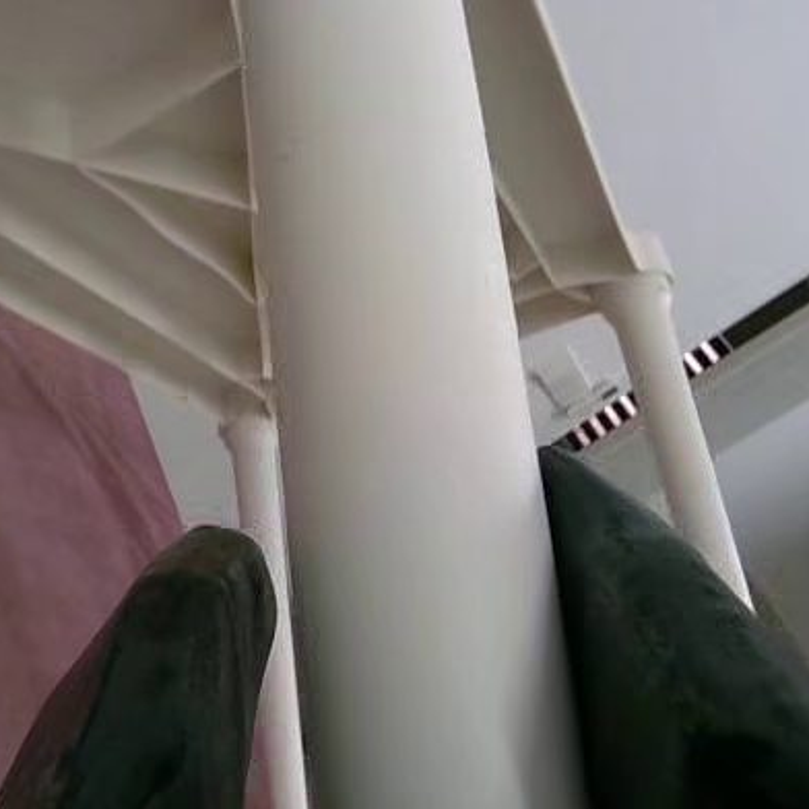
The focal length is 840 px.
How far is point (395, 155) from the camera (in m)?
0.094
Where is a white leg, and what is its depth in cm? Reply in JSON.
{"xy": [450, 805], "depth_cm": 7.3}
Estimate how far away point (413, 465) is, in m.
0.083
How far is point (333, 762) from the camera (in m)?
0.078
